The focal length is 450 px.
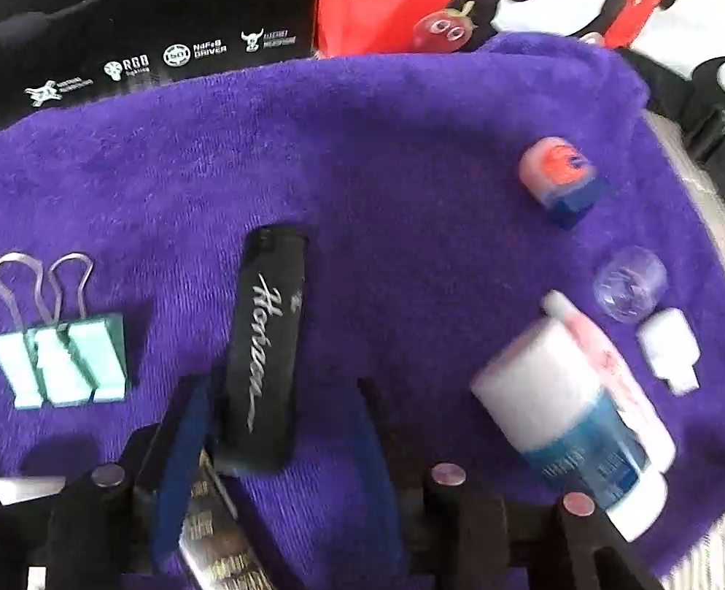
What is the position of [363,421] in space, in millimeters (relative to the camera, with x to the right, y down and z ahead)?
(1, 30, 103)

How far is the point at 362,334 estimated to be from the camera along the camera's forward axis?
14.8cm

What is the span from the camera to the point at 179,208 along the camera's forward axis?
148 mm

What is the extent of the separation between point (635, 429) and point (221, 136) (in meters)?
0.190

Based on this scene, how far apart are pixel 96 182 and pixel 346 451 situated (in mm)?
126

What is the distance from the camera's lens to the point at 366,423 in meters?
0.101

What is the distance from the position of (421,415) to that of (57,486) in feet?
0.373

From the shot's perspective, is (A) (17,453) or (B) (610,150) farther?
(B) (610,150)

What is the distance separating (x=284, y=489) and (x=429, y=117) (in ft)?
0.479

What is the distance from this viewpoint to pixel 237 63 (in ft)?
0.592

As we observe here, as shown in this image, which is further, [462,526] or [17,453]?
[17,453]

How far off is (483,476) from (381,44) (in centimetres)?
17.8

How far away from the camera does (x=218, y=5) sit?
14.7 centimetres

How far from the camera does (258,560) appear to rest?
11.0cm

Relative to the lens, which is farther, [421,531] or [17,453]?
[17,453]

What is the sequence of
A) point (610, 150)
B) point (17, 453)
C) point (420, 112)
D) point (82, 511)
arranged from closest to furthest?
1. point (82, 511)
2. point (17, 453)
3. point (420, 112)
4. point (610, 150)

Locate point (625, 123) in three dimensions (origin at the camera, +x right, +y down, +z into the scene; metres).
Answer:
(0.135, -0.081, 0.184)

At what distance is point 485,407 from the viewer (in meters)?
0.135

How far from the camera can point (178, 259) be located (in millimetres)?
144

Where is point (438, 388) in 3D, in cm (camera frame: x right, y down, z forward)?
(2.6, 3.1, 14.7)

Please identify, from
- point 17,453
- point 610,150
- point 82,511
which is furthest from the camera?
point 610,150

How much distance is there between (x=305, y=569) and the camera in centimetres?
11.8

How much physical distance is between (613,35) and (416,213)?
205 millimetres
